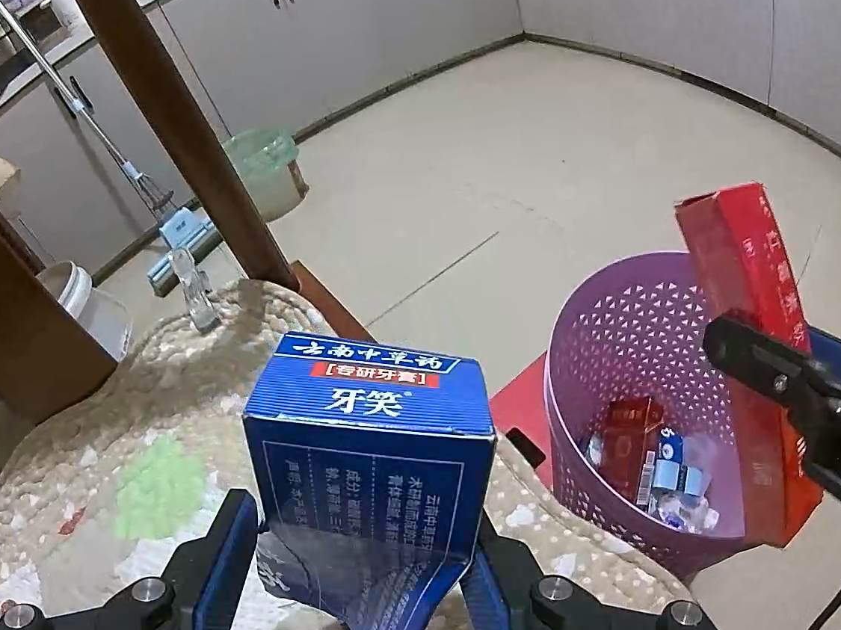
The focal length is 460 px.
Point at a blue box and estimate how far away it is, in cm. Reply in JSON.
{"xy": [370, 445], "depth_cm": 7.9}
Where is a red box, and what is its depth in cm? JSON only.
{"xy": [731, 233], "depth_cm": 10.5}
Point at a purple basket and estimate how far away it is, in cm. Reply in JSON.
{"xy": [627, 334], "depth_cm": 32.6}
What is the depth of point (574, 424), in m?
0.380
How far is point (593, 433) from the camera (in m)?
0.399
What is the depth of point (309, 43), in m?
1.273
